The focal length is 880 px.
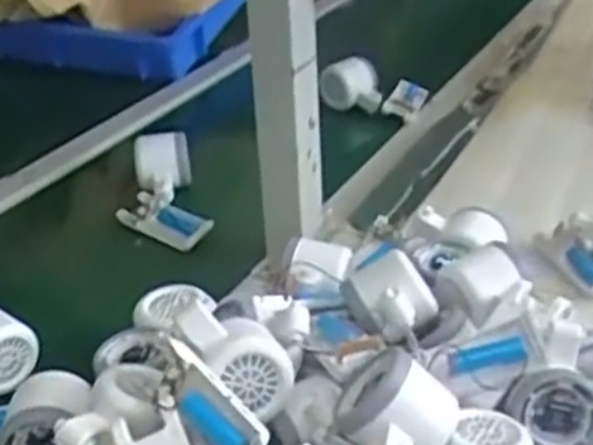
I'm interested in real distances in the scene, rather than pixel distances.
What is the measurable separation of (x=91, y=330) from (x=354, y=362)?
806 mm

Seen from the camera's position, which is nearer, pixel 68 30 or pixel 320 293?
pixel 320 293

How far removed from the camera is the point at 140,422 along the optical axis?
1.692 feet

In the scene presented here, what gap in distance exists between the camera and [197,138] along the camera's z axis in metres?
1.218

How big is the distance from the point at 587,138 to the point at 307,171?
42.2cm

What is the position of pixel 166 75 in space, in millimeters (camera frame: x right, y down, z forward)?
(-176, -200, 1200)

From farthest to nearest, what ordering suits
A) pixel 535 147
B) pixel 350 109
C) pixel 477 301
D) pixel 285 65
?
pixel 350 109 > pixel 535 147 > pixel 285 65 > pixel 477 301

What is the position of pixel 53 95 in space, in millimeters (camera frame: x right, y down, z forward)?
(-330, -173, 1216)

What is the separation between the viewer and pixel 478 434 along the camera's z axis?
1.668 ft

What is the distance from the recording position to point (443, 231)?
74.7cm

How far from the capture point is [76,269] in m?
1.255

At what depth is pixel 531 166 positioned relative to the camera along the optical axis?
1015mm

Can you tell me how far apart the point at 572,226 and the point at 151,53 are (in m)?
0.646

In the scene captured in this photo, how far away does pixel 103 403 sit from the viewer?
1.726 feet

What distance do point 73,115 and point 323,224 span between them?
0.552 metres

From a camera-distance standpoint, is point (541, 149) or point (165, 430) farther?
point (541, 149)

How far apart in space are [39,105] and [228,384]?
804mm

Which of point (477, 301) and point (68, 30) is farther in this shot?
point (68, 30)

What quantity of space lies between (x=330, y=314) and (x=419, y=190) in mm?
392

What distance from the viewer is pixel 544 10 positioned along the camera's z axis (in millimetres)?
1426

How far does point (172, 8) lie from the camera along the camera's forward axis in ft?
4.109

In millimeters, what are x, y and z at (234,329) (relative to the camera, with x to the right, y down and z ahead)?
(-38, 66, 544)

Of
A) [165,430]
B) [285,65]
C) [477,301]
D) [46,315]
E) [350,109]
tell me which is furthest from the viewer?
[46,315]
